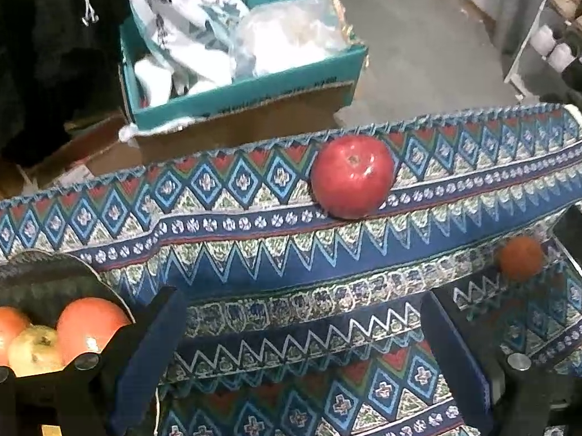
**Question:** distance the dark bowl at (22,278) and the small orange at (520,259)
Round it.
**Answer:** ~48 cm.

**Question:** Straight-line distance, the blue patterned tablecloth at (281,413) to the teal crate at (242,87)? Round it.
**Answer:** ~38 cm.

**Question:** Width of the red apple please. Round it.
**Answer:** ~7 cm.

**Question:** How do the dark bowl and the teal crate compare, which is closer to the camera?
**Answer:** The dark bowl.

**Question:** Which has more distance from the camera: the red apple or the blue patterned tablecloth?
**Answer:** The red apple.

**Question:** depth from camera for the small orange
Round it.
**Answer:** ~28 cm.

